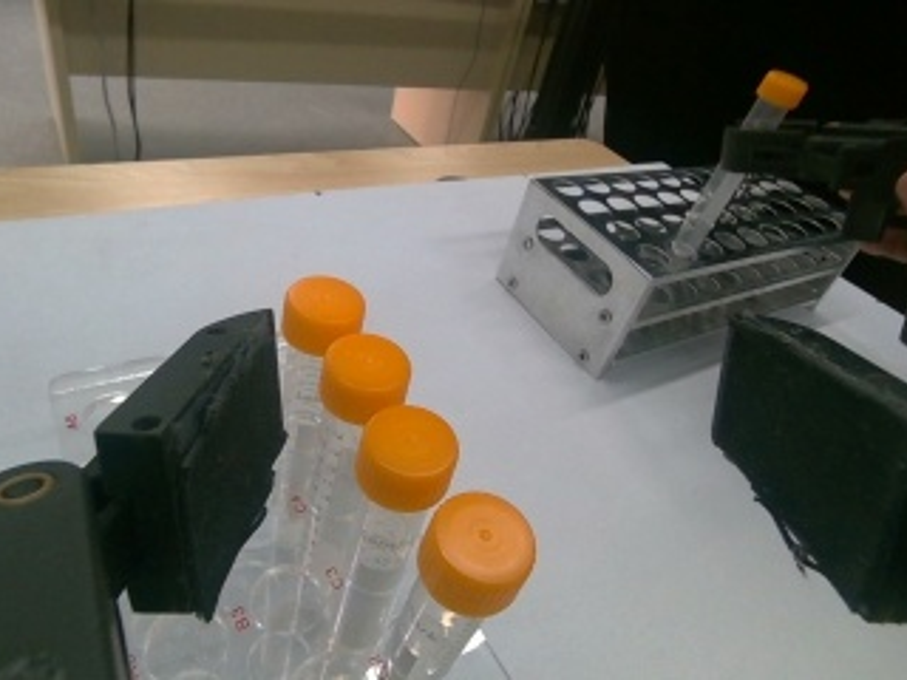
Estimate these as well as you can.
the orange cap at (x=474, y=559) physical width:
20 millimetres
